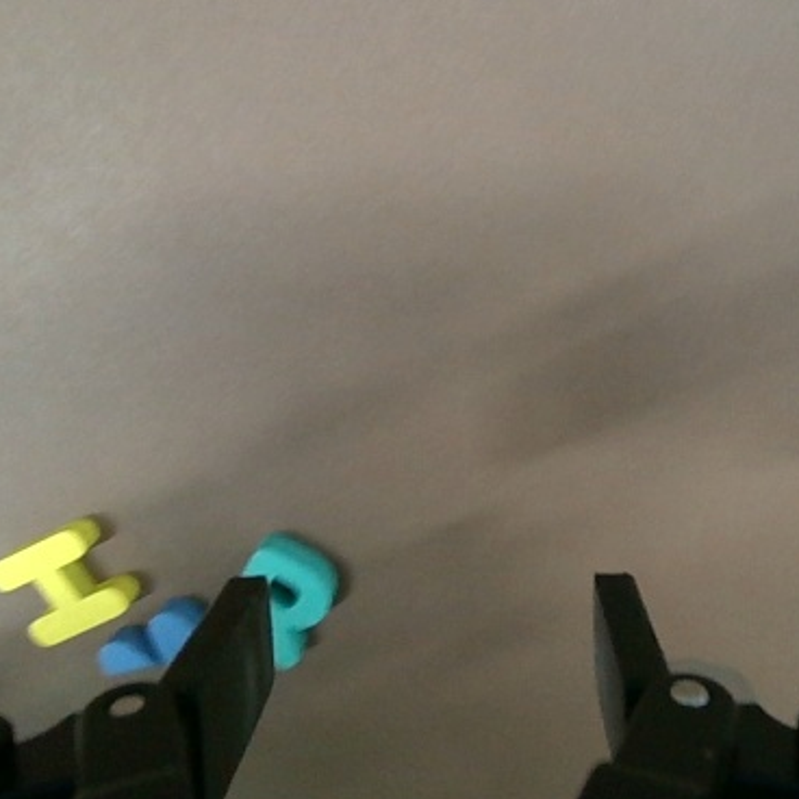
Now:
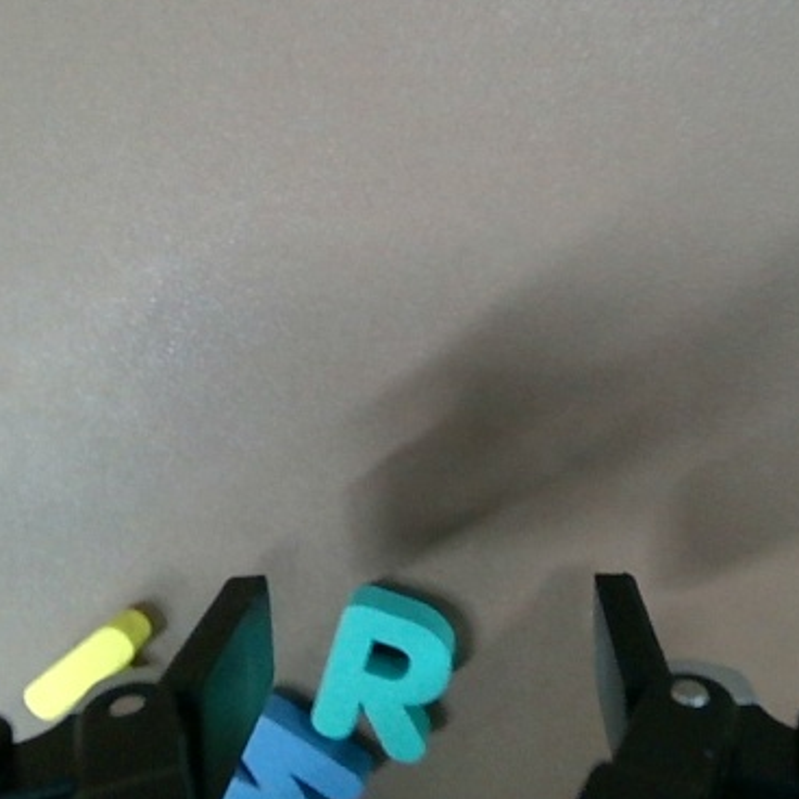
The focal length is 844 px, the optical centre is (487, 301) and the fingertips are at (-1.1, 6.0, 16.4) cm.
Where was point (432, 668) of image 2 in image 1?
[315, 603]
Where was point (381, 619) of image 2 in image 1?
[281, 564]
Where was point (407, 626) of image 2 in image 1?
[301, 571]
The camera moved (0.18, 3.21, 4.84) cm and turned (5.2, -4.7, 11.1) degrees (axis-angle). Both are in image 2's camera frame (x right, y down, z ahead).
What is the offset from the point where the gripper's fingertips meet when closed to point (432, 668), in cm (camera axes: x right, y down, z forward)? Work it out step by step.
Same point in image 1: (315, 603)
Lens distortion: small
Without the rotation = (315, 603) rotated by (-5.2, 4.7, -11.1) degrees = (451, 710)
Shift in y = 710 - 668 = 42 px
Pixels from centre = 710 - 301 = 409 px
Depth = (focal length * move down - pixels from centre * move ahead) / shift = (844 * 3.21 - 409 * 4.84) / 42 = (2709.24 - 1979.56) / 42 = 729.68 / 42 = 17.4 cm
Right of the camera = (x - centre x) * depth / focal length = (432 - 487) * 17.4 / 844 = -1.1 cm
Down from the camera = (y - centre y) * depth / focal length = (668 - 301) * 17.4 / 844 = 7.6 cm
Offset = (right, down, depth) - fingertips = (-1.1, 7.6, 17.4) - (-1.1, 6.0, 16.4) = (0.0, 1.6, 1.0) cm
Between the fingers? maybe
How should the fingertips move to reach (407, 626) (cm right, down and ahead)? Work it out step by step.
Same point in image 1: (301, 571)
Lens distortion: small
Without the rotation = (301, 571) rotated by (-5.2, 4.7, -11.1) degrees = (431, 679)
Shift in y = 679 - 626 = 53 px
Pixels from centre = 679 - 301 = 378 px
Depth = (focal length * move down - pixels from centre * move ahead) / shift = (844 * 3.21 - 378 * 4.84) / 53 = (2709.24 - 1829.52) / 53 = 879.72 / 53 = 16.6 cm
Right of the camera = (x - centre x) * depth / focal length = (407 - 487) * 16.6 / 844 = -1.6 cm
Down from the camera = (y - centre y) * depth / focal length = (626 - 301) * 16.6 / 844 = 6.4 cm
Offset = (right, down, depth) - fingertips = (-1.6, 6.4, 16.6) - (-1.1, 6.0, 16.4) = (-0.5, 0.4, 0.2) cm
Between the fingers? yes
